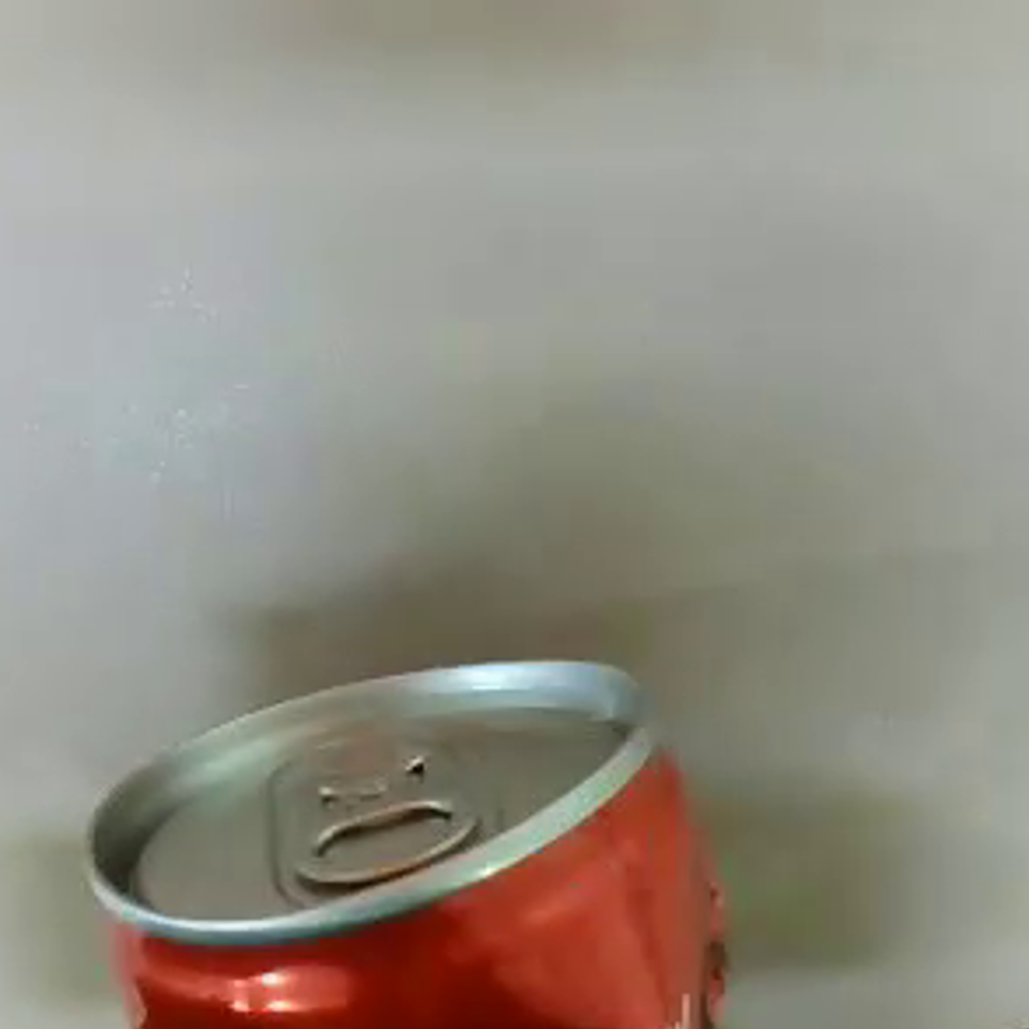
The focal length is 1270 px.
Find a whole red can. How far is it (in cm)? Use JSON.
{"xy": [411, 901], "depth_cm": 10.6}
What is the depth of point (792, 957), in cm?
16.7
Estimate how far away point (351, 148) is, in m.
0.13
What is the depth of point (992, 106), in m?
0.13
